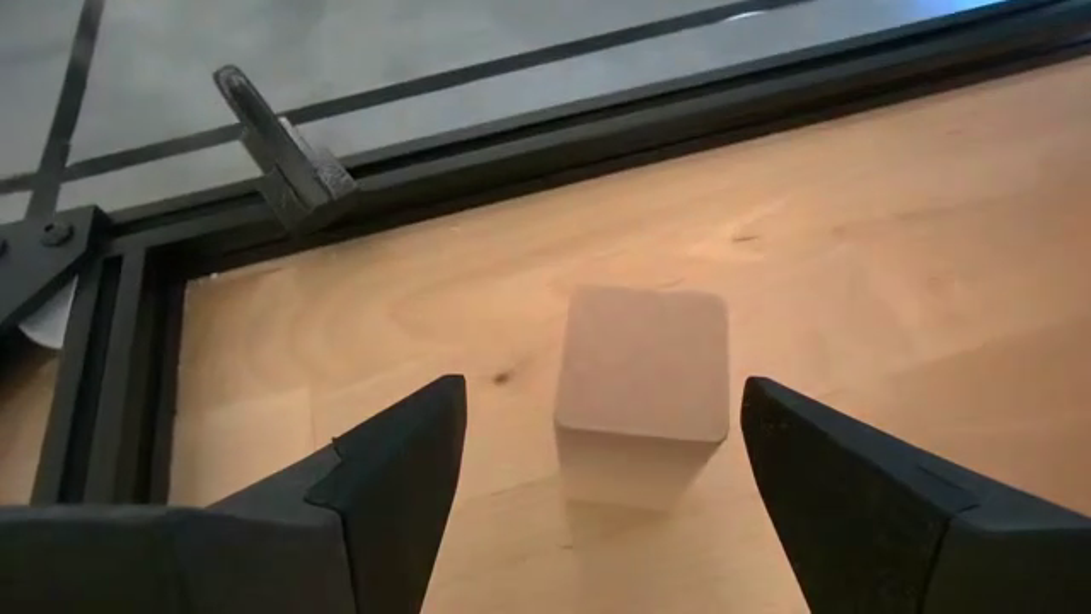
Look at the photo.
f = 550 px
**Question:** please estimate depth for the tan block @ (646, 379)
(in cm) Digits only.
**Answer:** 10

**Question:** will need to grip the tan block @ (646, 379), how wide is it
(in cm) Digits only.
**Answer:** 3

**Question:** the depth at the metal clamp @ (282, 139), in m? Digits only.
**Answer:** 0.18

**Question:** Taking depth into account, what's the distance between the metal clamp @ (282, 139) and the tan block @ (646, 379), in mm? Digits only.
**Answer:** 148

